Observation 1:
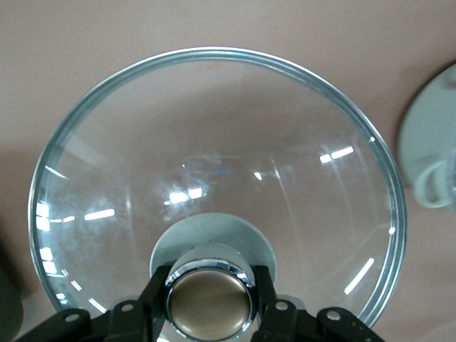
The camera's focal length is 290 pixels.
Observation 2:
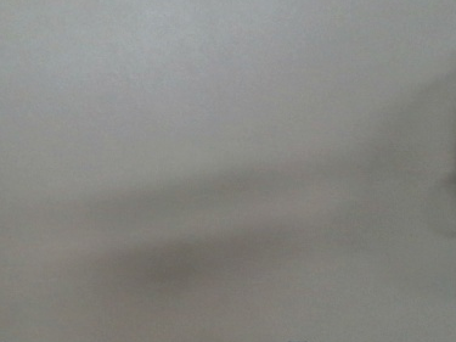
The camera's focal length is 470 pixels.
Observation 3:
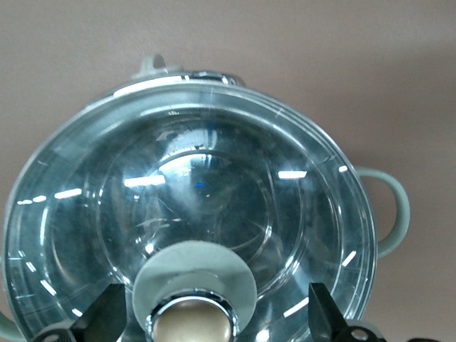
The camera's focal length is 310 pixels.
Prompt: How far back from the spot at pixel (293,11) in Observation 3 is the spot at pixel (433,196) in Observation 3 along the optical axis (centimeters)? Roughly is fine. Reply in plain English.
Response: My estimate is 5 cm.

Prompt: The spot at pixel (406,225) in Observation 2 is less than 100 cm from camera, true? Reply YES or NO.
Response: YES

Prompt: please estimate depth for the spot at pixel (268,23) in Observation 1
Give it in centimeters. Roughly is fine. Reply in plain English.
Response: Its depth is about 41 cm.

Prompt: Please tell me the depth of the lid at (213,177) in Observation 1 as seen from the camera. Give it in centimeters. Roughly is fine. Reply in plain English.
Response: 20 cm or so.

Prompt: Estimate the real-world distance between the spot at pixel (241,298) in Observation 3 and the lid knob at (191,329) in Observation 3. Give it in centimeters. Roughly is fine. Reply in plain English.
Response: It's about 3 cm.

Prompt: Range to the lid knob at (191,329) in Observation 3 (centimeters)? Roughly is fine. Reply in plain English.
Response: It's about 14 cm away.

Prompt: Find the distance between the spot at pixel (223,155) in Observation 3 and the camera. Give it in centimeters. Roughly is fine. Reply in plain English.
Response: Maybe 22 cm.

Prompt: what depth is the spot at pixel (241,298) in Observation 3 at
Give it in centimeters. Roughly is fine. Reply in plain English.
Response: Roughly 16 cm.

